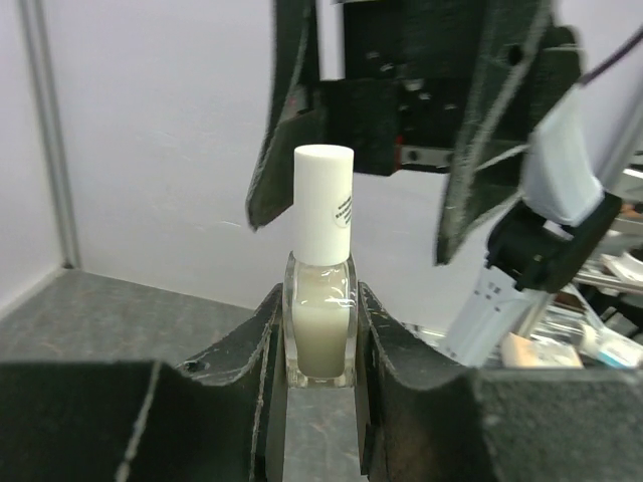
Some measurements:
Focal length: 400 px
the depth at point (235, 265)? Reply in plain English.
Around 862 mm.
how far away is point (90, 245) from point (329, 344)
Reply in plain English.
940 mm
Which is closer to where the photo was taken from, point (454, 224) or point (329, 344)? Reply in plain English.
Looks like point (329, 344).
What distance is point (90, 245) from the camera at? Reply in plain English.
Depth: 881 mm.
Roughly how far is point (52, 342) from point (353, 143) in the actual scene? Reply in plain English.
That's roughly 713 mm.
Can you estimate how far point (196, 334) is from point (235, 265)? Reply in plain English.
They're about 174 mm apart.
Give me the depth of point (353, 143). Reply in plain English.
216 mm or so.
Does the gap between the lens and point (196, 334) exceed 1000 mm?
no
